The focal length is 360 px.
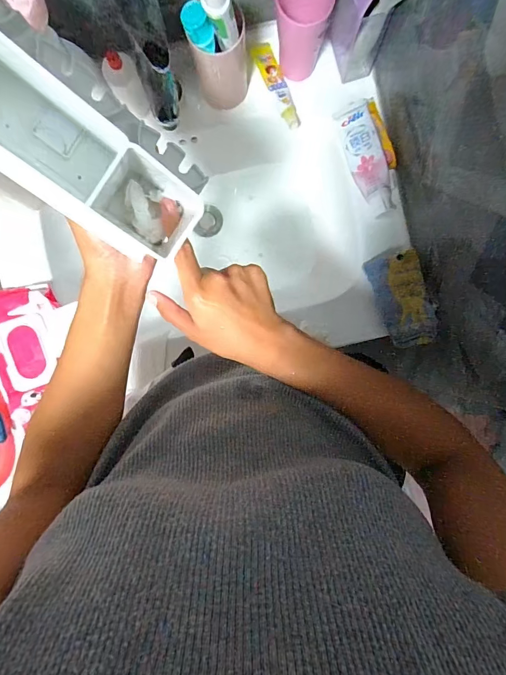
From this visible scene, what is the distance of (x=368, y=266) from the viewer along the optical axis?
20.00 inches

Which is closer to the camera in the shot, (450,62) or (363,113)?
(450,62)

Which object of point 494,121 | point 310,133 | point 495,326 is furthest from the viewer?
point 310,133

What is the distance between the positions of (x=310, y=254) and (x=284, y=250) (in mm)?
49

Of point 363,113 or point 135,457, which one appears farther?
point 363,113

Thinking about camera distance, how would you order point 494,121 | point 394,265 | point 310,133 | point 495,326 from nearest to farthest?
point 494,121 → point 495,326 → point 394,265 → point 310,133

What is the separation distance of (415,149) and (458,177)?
10.3cm

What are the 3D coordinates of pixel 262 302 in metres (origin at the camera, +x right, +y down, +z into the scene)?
(0.009, -0.032, 0.331)

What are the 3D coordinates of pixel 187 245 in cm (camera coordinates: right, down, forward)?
(-5.7, -8.1, 31.9)

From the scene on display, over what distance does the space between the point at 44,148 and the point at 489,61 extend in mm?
389

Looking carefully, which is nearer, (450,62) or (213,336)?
(213,336)

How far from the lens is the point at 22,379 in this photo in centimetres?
49.0

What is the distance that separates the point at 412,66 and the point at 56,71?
0.402 metres

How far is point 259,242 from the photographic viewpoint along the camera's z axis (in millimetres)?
666

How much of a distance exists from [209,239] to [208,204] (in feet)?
0.198

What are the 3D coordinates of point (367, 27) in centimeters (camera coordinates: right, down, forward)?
(14.1, -38.1, 44.7)

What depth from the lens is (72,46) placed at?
458mm

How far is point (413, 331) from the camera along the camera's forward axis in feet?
1.552

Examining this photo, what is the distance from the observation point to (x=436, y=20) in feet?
1.241

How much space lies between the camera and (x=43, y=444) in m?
0.310

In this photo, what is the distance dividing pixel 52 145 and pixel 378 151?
15.92 inches

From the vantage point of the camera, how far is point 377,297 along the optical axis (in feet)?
1.650

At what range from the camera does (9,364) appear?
48.9 centimetres
